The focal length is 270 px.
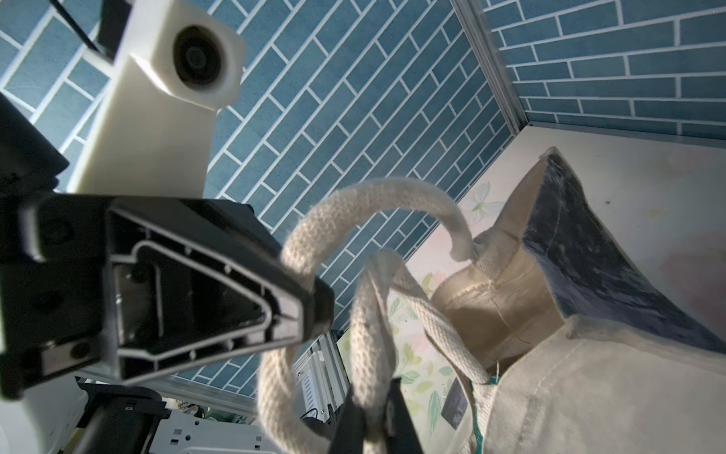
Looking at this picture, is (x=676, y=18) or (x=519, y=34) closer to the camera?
(x=676, y=18)

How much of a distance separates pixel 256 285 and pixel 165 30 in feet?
0.277

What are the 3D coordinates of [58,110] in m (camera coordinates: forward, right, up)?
(0.423, -0.448, 0.161)

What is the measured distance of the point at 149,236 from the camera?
91 mm

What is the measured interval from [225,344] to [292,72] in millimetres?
525

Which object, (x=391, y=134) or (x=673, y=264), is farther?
(x=391, y=134)

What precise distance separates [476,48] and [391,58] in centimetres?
20.6

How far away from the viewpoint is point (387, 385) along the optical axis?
0.263 ft

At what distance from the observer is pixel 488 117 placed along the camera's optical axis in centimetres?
69.5

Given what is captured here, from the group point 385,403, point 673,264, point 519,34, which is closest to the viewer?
point 385,403

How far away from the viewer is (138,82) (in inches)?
4.15

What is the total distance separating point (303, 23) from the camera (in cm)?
49.5

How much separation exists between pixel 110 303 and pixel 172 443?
347mm

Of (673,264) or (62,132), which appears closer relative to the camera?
(673,264)

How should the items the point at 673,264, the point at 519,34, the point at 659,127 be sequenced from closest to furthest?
the point at 673,264, the point at 659,127, the point at 519,34

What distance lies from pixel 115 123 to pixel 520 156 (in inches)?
27.74

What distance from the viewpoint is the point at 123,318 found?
0.093m

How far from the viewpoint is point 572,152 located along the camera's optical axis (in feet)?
1.767

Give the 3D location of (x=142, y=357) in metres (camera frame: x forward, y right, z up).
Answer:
(0.091, -0.074, -0.041)

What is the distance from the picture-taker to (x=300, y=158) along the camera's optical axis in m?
0.572

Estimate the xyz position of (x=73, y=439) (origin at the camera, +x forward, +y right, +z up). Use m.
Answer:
(0.276, -0.295, -0.203)

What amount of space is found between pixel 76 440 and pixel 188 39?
393mm

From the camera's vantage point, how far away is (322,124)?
565 millimetres
